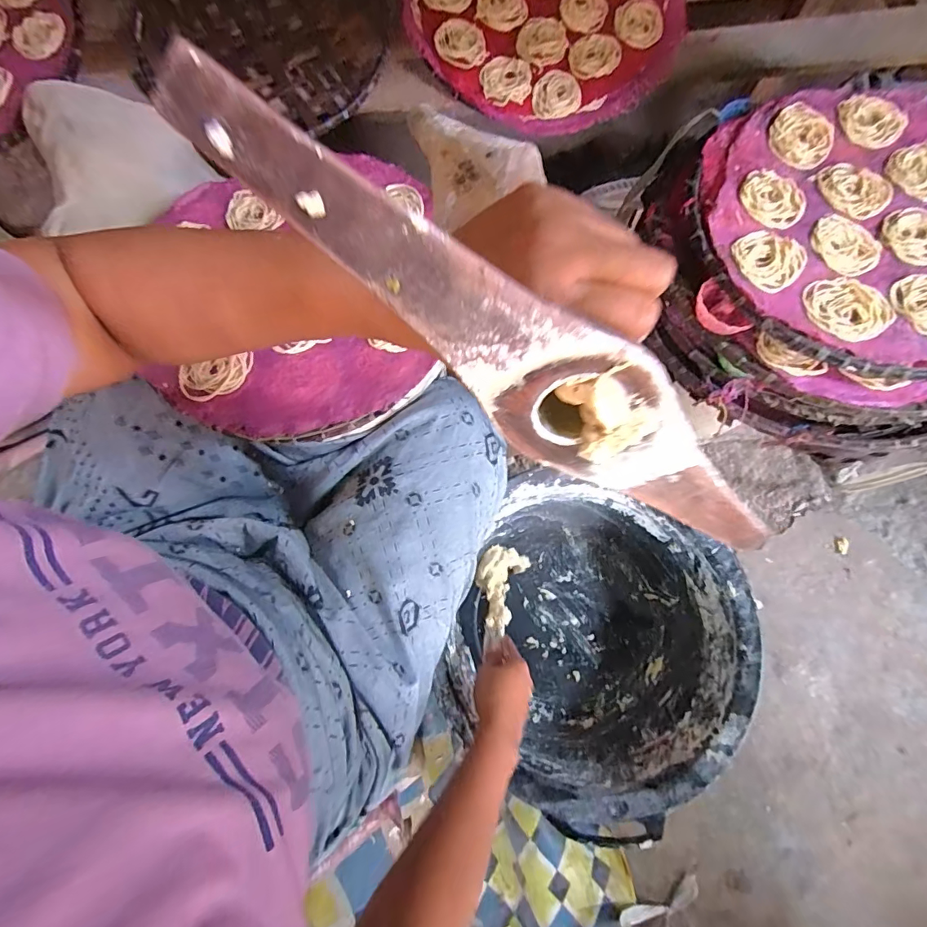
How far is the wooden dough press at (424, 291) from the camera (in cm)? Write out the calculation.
Opposite edges: (163, 116), (762, 524)
Actual size ≈ 29.4 cm
Size in the image = √((762 − 163)² + (524 − 116)²) = 725 px
Focal length ≈ 460 px
Distance from the camera = focal length × actual size ÷ size in the image = 460 × 29.4 ÷ 725 = 18.7 cm
